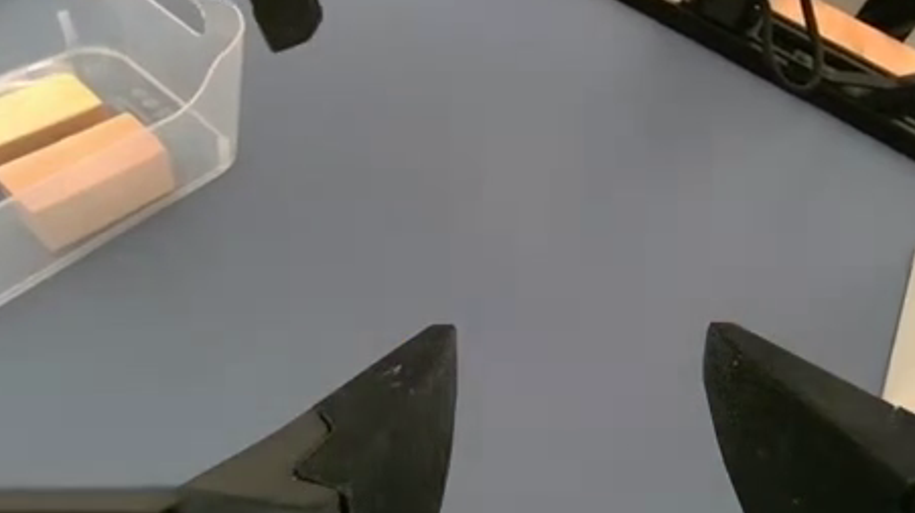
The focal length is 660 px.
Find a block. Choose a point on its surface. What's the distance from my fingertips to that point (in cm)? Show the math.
Where the fingertips would meet: pixel (581, 362), depth ≈ 11.0 cm
Block: pixel (90, 179), depth ≈ 26.6 cm
Ahead = object depth - fingertip depth = 26.6 - 11.0 = 15.6 cm
Right of the fingertips ≈ -18.6 cm
Down from the fingertips ≈ -4.7 cm
Distance = √(ahead² + right² + down²) = √(15.6² + (-18.6)² + (-4.7)²) = 24.7 cm
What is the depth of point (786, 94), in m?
0.512
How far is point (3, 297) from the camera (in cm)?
27.0
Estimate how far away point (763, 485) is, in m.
0.086
